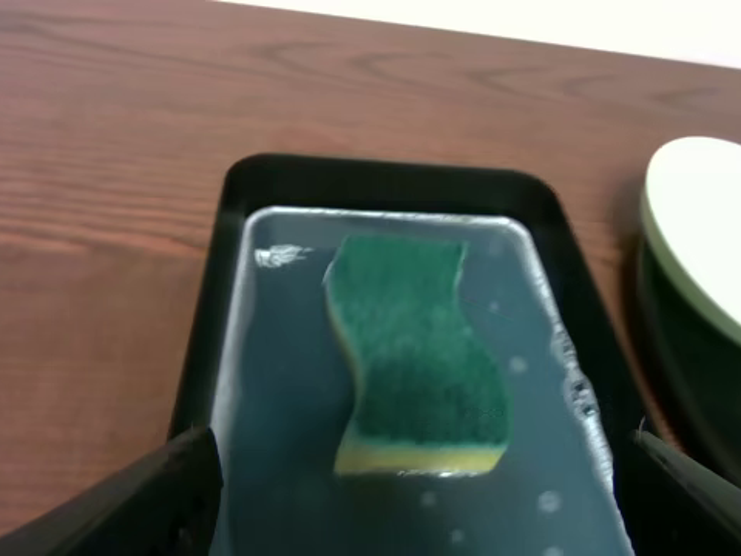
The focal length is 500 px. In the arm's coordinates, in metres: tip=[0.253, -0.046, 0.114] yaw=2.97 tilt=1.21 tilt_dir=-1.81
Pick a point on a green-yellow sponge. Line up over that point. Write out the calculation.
Green-yellow sponge: pixel (419, 354)
Where the gripper would land: below the image
Offset right in the image ≈ 0.017 m
Offset up in the image ≈ 0.085 m
Image right, in the arm's axes = (cos(yaw), sin(yaw)) = (cos(2.97), sin(2.97)) = (-0.985, 0.171)
Image up, in the arm's axes = (-sin(yaw), cos(yaw)) = (-0.171, -0.985)
Move = offset right × image right + offset up × image up = 0.017 × (-0.985, 0.171) + 0.085 × (-0.171, -0.985) = (-0.031, -0.081) m
Target = tip + move = (0.253, -0.046) + (-0.031, -0.081) = (0.222, -0.127) m
Length of the move = √((-0.031)² + (-0.081)²) = 0.087 m
Lined up to begin with (within 0.02 m)? 0.087 ≥ 0.02, so no
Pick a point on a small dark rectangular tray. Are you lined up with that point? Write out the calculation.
Small dark rectangular tray: pixel (216, 311)
Where the gripper would land: below the image
Offset right in the image ≈ -0.078 m
Offset up in the image ≈ 0.109 m
Image right, in the arm's axes = (cos(yaw), sin(yaw)) = (cos(2.97), sin(2.97)) = (-0.985, 0.171)
Image up, in the arm's axes = (-sin(yaw), cos(yaw)) = (-0.171, -0.985)
Move = offset right × image right + offset up × image up = -0.078 × (-0.985, 0.171) + 0.109 × (-0.171, -0.985) = (0.058, -0.121) m
Target = tip + move = (0.253, -0.046) + (0.058, -0.121) = (0.311, -0.167) m
Length of the move = √(0.058² + (-0.121)²) = 0.134 m
Lined up (within 0.02 m)? 0.134 ≥ 0.02, so no
